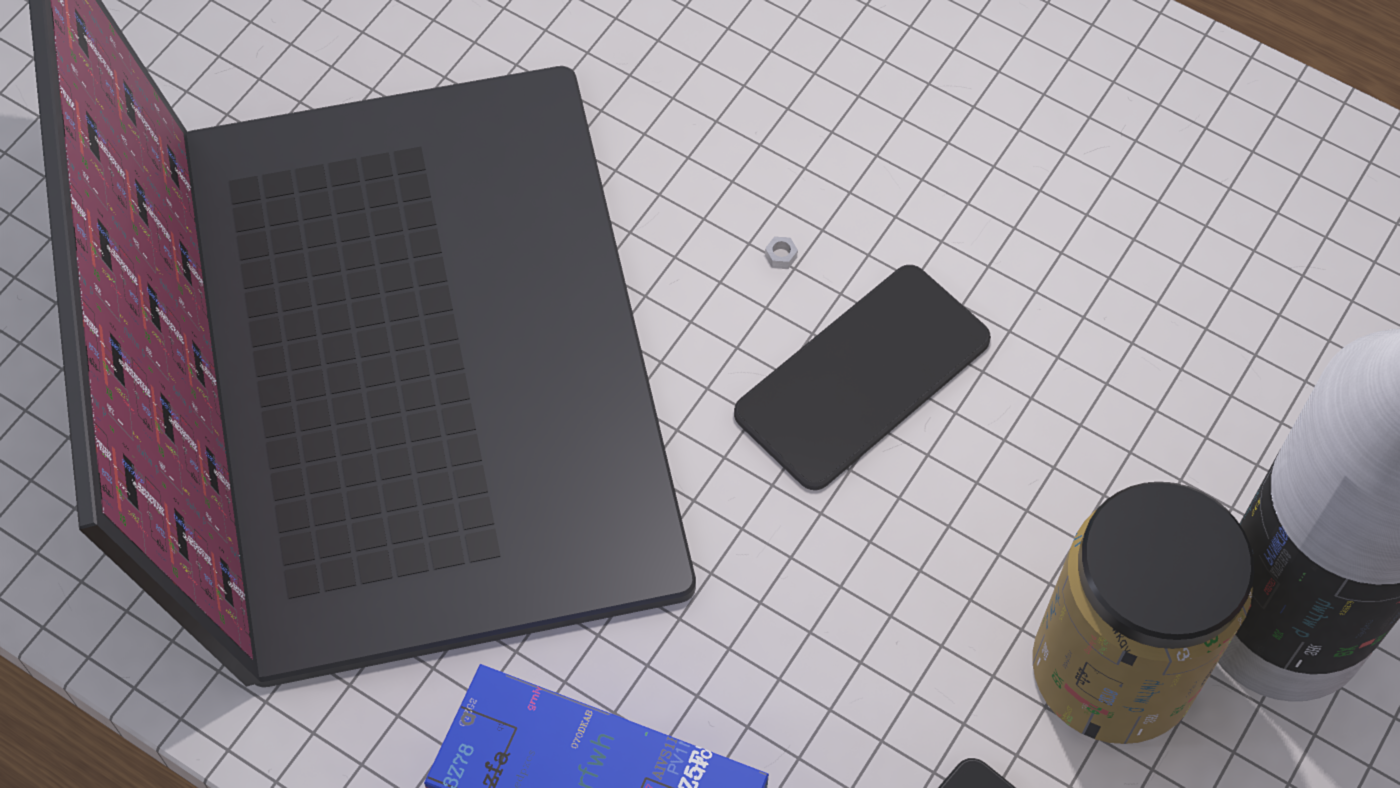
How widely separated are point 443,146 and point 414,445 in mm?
193

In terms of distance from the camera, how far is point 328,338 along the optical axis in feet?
3.885

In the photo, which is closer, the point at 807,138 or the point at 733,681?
the point at 733,681

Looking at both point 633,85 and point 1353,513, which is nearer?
point 1353,513

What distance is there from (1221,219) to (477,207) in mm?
427

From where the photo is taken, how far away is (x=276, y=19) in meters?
1.302

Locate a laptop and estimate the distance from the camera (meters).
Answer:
[350,363], 1.178 meters

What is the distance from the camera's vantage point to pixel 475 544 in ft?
3.698

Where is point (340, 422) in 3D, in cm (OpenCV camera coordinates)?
(-19.4, 1.5, 116.0)

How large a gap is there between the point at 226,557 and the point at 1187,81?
2.052 ft

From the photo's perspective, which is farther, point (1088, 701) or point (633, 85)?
point (633, 85)

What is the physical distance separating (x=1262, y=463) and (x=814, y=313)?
0.845 ft

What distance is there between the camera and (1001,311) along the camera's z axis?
47.62 inches

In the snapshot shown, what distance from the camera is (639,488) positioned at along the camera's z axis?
1.144m

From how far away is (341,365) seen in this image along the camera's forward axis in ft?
3.859

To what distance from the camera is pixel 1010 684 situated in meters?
1.107

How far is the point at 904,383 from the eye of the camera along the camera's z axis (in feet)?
3.866

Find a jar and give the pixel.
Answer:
(1142, 611)

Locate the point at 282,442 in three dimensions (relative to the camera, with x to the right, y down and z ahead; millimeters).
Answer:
(-224, 26, 1154)
